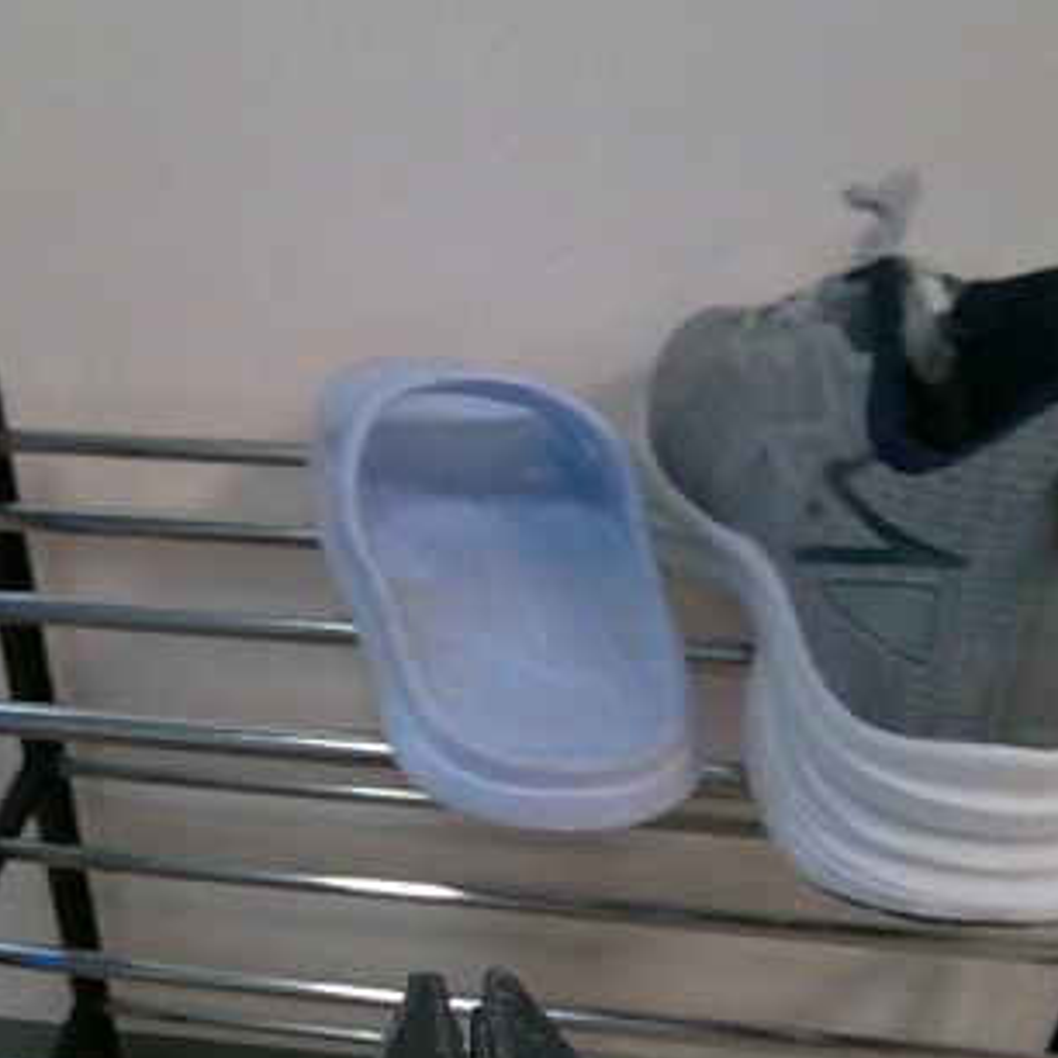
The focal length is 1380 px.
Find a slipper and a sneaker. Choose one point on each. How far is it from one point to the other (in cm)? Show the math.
Slipper: pixel (485, 548), depth ≈ 41.7 cm
Sneaker: pixel (924, 496), depth ≈ 27.4 cm
Difference in the image plane ≈ 7.4 cm
Depth difference = 41.7 - 27.4 = 14.3 cm
Straight-line distance = √(difference in the image plane² + depth difference²) = √(7.4² + 14.3²) = 16.1 cm
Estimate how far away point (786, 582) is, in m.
0.33
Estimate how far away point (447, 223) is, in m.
0.47
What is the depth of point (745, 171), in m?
0.45
